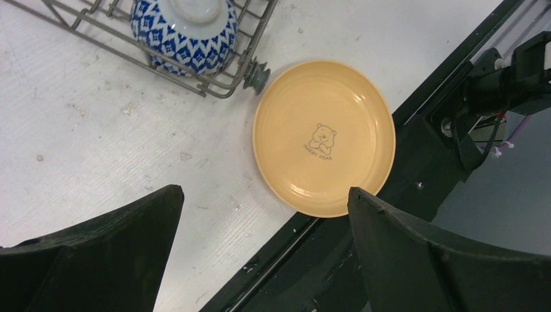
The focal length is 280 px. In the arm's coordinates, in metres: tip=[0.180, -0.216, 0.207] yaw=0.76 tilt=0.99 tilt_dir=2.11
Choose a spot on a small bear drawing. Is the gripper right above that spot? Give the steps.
Small bear drawing: pixel (322, 142)
Spot straight below the gripper: (218, 183)
Error right in the image ~ 0.137 m
Error up in the image ~ 0.055 m
Image right, in the arm's axes = (cos(yaw), sin(yaw)) = (cos(0.76), sin(0.76)) = (0.725, 0.689)
Image up, in the arm's axes = (-sin(yaw), cos(yaw)) = (-0.689, 0.725)
Move = error right * image right + error up * image up = 0.137 * (0.725, 0.689) + 0.055 * (-0.689, 0.725) = (0.061, 0.134) m
Goal = tip + move = (0.180, -0.216) + (0.061, 0.134) = (0.241, -0.082) m
Distance to move = sqrt(0.061**2 + 0.134**2) = 0.147 m
Lined up (within 0.02 m)? 0.147 >= 0.02, so no
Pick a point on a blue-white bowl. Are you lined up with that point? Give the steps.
Blue-white bowl: pixel (186, 28)
Spot straight below the gripper: (218, 183)
Error right in the image ~ -0.042 m
Error up in the image ~ 0.152 m
Image right, in the arm's axes = (cos(yaw), sin(yaw)) = (cos(0.76), sin(0.76)) = (0.725, 0.689)
Image up, in the arm's axes = (-sin(yaw), cos(yaw)) = (-0.689, 0.725)
Move = error right * image right + error up * image up = -0.042 * (0.725, 0.689) + 0.152 * (-0.689, 0.725) = (-0.135, 0.081) m
Goal = tip + move = (0.180, -0.216) + (-0.135, 0.081) = (0.045, -0.135) m
Distance to move = sqrt((-0.135)**2 + 0.081**2) = 0.157 m
Lined up (within 0.02 m)? 0.157 >= 0.02, so no
